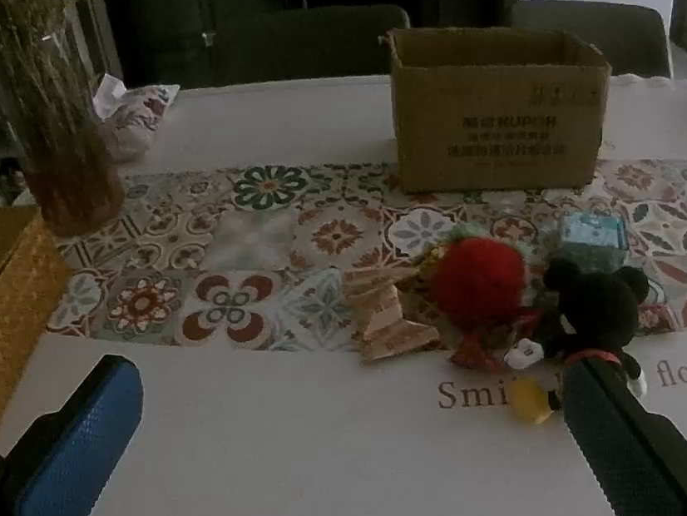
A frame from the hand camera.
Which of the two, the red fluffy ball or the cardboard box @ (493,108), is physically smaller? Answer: The red fluffy ball.
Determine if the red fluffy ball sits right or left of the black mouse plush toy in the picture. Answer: Left.
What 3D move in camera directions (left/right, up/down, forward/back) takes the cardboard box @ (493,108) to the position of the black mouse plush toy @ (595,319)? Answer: 0.029 m to the right, 0.185 m down, 0.174 m back.
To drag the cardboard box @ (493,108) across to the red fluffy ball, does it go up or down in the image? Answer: Down.
